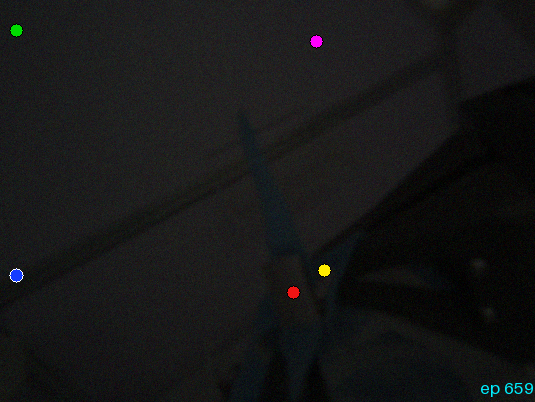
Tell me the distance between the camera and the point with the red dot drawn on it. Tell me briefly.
7.9 cm or so.

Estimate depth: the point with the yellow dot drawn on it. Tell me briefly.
Approximately 10.4 cm.

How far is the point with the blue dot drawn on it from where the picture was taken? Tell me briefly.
Roughly 55.6 cm from the viewpoint.

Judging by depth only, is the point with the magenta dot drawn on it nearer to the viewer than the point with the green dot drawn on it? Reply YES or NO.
NO

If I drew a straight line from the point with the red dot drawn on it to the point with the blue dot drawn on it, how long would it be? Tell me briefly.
Roughly 68.1 cm in a straight line.

